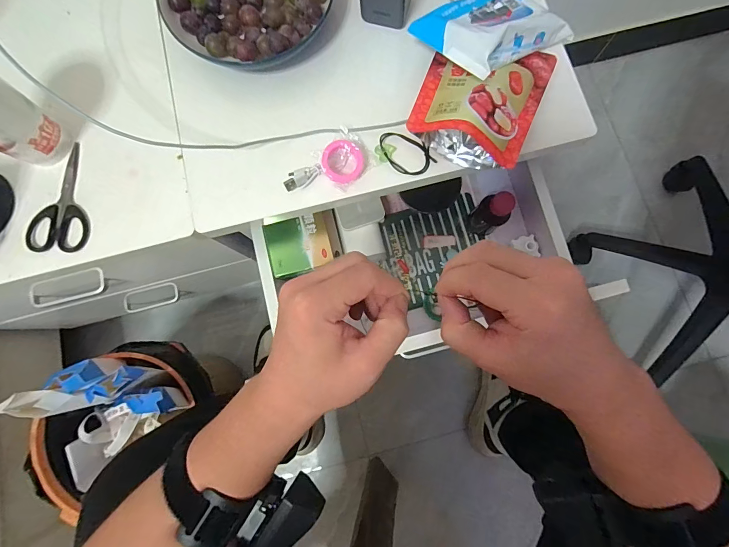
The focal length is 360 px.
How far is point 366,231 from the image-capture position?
519 mm

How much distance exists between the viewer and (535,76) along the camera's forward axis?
0.400m

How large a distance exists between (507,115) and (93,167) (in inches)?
18.60

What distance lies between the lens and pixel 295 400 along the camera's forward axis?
23.7 cm

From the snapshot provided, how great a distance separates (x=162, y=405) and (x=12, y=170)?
1.099ft

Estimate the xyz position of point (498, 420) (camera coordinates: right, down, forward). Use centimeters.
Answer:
(26.2, 28.4, 69.9)

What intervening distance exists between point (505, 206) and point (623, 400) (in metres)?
0.284

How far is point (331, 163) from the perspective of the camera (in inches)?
15.71

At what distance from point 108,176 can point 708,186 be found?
42.98 inches

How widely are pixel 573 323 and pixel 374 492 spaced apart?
0.575 metres

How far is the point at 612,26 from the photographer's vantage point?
2.674 feet

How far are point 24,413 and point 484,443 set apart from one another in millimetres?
769

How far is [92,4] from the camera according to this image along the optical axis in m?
0.459

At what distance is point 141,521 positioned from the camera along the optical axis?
0.248m

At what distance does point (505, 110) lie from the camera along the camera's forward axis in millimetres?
377

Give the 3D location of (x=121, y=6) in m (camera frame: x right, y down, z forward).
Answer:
(-0.304, -0.337, 0.455)

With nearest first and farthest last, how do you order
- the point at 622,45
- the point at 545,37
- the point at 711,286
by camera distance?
the point at 545,37 → the point at 711,286 → the point at 622,45

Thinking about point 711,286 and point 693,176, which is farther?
point 693,176

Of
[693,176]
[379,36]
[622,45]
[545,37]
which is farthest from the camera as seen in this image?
[622,45]

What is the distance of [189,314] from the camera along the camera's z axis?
0.871 metres

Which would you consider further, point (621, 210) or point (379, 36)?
point (621, 210)

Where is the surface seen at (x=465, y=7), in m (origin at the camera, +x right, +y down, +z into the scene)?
(0.110, -0.288, 0.373)

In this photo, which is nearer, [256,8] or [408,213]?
[256,8]
